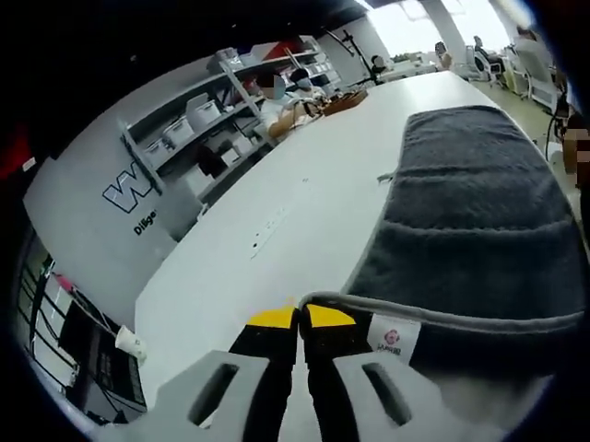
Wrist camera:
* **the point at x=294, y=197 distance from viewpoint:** 19.0 inches.
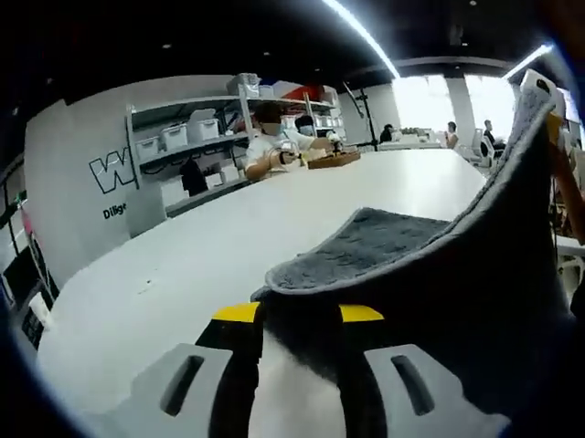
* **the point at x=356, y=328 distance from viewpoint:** 3.1 inches.
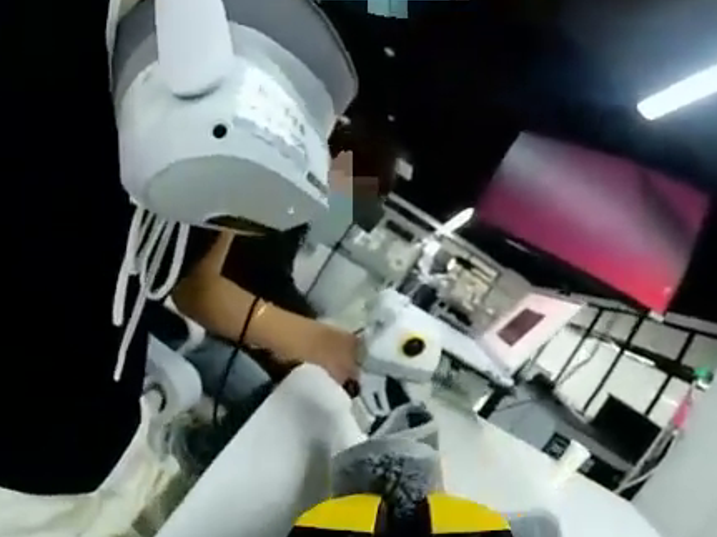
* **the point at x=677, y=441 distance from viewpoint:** 65.1 inches.
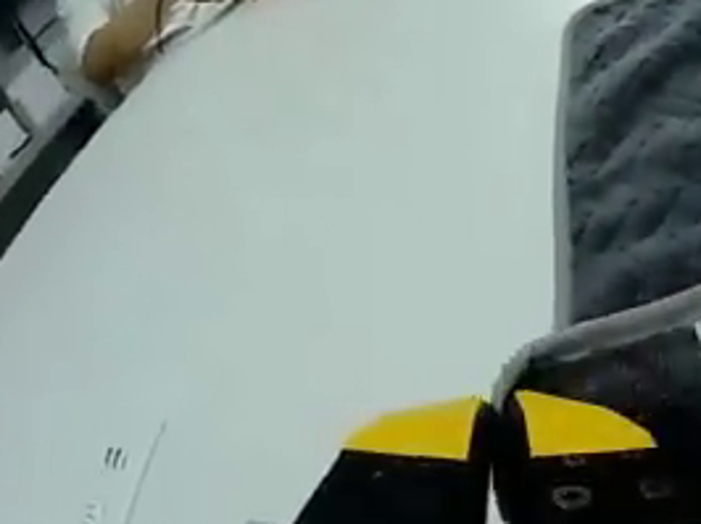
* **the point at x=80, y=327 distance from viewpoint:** 17.9 inches.
